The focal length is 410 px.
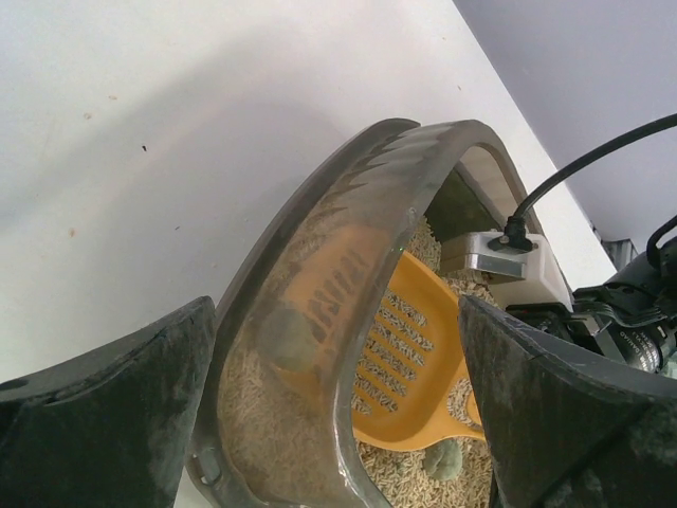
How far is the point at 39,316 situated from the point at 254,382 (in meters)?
0.11

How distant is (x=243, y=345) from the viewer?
0.16m

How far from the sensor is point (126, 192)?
0.699ft

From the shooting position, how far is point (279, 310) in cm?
16.6

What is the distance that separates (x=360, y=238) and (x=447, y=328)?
4.49 inches

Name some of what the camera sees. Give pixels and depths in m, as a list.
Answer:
- white table (160,127): 0.230 m
- yellow slotted scoop (407,350): 0.250 m
- litter box (349,180): 0.214 m

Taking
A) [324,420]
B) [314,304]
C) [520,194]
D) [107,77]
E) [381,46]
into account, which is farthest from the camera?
[381,46]

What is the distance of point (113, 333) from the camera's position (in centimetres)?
19.7

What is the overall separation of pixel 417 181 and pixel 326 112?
155 millimetres

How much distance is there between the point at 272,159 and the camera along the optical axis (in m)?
0.28

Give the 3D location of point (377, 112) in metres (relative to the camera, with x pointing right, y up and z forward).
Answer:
(0.030, 0.121, 0.351)

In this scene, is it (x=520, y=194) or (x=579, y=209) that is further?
(x=579, y=209)

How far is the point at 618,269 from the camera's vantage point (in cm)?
67.9

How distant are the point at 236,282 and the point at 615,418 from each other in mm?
146

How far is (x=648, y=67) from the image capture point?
51.1 cm

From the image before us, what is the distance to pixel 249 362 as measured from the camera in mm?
155

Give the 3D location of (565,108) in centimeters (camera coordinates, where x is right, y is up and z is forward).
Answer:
(32.2, 21.1, 58.8)

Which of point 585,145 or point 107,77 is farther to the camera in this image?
point 585,145
